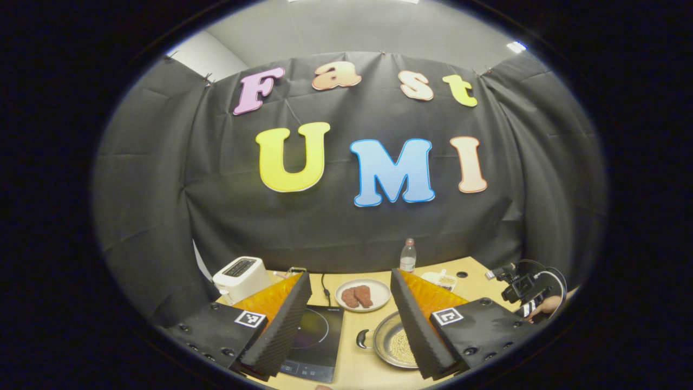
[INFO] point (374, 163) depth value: 26.8 inches.
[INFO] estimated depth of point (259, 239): 29.4 inches.
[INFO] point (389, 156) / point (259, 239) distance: 29.1 inches.
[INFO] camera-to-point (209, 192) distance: 28.4 inches.
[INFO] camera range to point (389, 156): 26.8 inches.
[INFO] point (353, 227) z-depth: 28.3 inches.
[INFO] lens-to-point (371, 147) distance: 26.5 inches.
